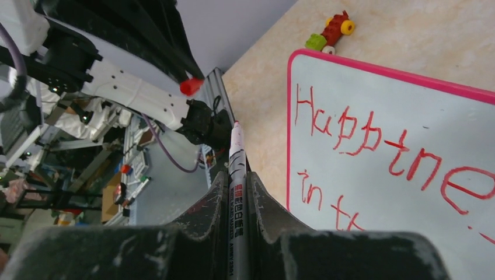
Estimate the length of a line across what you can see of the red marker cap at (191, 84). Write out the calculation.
True size ≈ 1.9 cm
Endpoints: (182, 93), (197, 79)
Apparent size = √((197 − 182)² + (93 − 79)²) = 21 px
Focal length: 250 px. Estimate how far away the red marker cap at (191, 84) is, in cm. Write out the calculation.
Depth = focal length × true size ÷ apparent size = 250 × 1.9 ÷ 21 = 22.6 cm
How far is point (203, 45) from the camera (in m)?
0.788
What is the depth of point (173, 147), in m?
0.837
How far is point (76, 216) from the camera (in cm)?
341.9
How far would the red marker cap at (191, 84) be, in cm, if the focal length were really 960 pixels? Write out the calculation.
Depth = focal length × true size ÷ apparent size = 960 × 1.9 ÷ 21 = 86.9 cm
